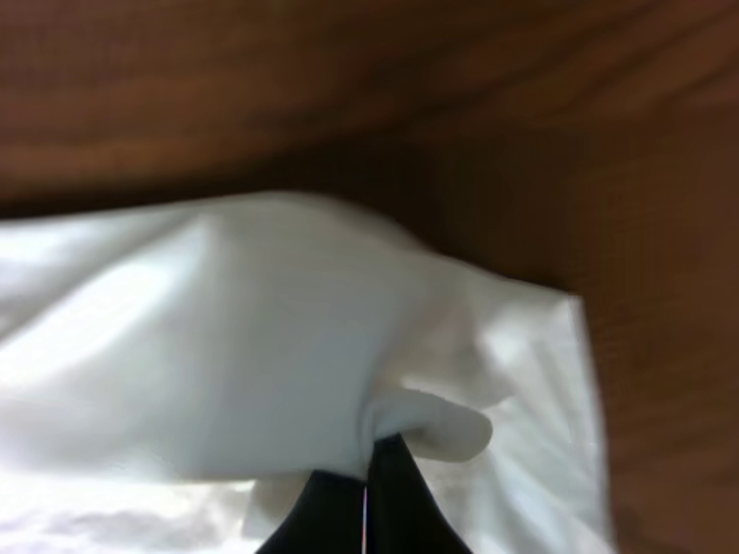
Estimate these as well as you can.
- Depth reading at pixel (516, 402)? Use millimetres.
= 224
- Depth reading at pixel (107, 399)? Use millimetres.
= 214
- Depth reading at pixel (644, 363)? Use millimetres.
= 230
- Depth reading at pixel (302, 219)? Use millimetres.
= 219
